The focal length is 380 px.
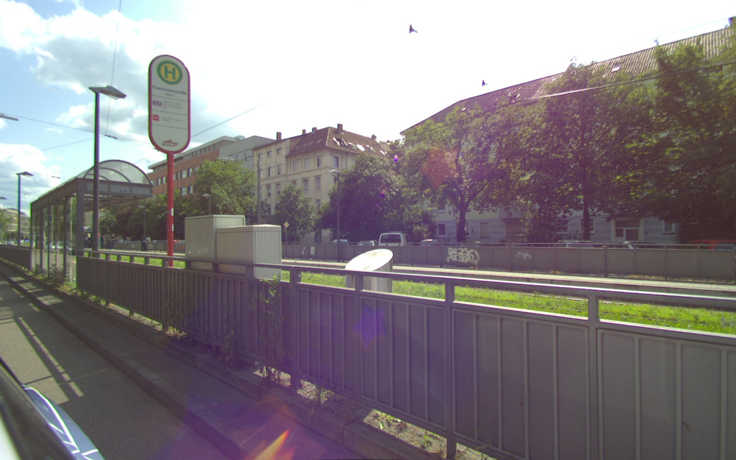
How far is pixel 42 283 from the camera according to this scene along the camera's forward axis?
11.0 metres

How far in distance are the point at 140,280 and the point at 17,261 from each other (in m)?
17.5

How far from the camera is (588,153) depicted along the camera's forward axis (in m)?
20.2

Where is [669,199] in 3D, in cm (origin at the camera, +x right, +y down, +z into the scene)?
(1450, -136, 1804)

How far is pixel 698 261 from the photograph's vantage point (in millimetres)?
10015

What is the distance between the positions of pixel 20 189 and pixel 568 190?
93.7 feet

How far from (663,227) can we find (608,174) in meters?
12.5

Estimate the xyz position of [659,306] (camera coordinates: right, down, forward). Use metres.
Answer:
(5.95, 1.52, 7.66)

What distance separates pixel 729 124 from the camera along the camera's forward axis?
17167 mm

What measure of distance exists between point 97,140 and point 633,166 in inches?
910

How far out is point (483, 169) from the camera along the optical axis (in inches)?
965

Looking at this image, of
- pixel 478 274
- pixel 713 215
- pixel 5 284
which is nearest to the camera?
pixel 478 274

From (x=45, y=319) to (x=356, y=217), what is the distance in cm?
2731

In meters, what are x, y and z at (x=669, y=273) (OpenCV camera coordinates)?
(8.36, 1.20, 10.39)

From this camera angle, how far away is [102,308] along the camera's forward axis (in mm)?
6696

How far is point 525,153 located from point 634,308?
17602 mm

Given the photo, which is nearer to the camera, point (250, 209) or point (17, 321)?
point (17, 321)

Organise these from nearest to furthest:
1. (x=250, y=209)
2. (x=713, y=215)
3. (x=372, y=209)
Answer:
1. (x=713, y=215)
2. (x=372, y=209)
3. (x=250, y=209)

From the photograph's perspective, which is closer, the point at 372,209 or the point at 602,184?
the point at 602,184

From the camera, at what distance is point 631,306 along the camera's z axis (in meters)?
7.73

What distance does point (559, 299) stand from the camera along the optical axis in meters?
8.81

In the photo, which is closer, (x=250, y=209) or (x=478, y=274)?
(x=478, y=274)

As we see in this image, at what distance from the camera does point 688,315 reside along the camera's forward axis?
6946 mm
